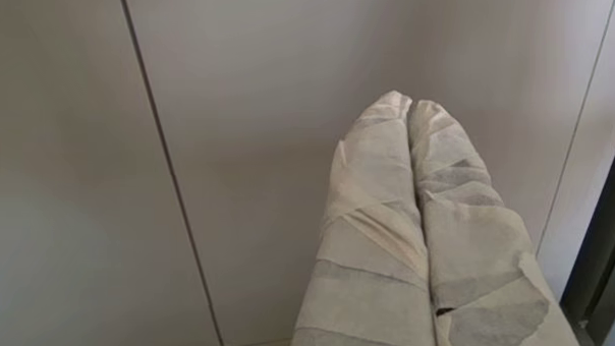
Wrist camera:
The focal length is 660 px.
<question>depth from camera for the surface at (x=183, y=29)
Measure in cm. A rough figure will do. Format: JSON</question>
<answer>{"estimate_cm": 58}</answer>
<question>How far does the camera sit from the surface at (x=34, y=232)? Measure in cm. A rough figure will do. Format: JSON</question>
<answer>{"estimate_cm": 73}</answer>
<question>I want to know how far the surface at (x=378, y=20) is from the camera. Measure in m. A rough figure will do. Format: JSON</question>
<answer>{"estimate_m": 0.61}</answer>
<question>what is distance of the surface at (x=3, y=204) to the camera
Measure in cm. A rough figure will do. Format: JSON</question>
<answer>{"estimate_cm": 70}</answer>
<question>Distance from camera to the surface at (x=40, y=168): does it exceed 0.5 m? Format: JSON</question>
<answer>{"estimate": true}</answer>
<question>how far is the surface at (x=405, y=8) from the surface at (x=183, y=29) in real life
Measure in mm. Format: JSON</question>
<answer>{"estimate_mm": 198}</answer>
